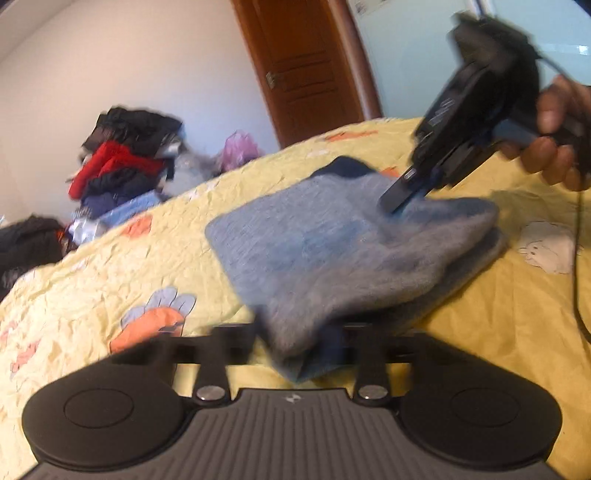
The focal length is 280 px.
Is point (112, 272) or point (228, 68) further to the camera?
point (228, 68)

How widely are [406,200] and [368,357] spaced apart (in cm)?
14.8

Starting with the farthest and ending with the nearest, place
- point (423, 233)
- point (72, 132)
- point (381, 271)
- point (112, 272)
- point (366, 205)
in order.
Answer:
1. point (72, 132)
2. point (112, 272)
3. point (366, 205)
4. point (423, 233)
5. point (381, 271)

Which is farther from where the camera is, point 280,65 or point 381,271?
point 280,65

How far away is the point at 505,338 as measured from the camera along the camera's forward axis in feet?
0.371

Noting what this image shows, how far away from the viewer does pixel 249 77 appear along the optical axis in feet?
6.710

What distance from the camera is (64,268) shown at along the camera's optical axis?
0.472 meters

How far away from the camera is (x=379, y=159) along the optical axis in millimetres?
445

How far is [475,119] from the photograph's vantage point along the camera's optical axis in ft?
0.436

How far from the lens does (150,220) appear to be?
0.556 m

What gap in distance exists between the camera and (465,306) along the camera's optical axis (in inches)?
5.63

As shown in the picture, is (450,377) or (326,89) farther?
(326,89)

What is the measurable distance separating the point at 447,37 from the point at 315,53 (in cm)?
172.2

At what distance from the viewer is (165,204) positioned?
0.649 metres

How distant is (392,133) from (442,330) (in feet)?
1.846

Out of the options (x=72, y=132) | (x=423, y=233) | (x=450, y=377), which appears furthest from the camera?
(x=72, y=132)

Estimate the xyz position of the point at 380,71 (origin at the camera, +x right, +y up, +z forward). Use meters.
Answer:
(0.453, 0.901, 1.174)

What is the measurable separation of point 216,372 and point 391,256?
12.0 centimetres

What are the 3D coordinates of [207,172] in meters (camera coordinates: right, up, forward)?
(-0.615, 0.518, 1.869)

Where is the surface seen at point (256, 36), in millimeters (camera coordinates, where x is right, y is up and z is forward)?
(-310, 1797, 1863)

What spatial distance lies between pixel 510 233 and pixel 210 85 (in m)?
2.413

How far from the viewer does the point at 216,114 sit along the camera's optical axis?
2094 mm

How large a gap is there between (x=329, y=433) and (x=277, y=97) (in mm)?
2472
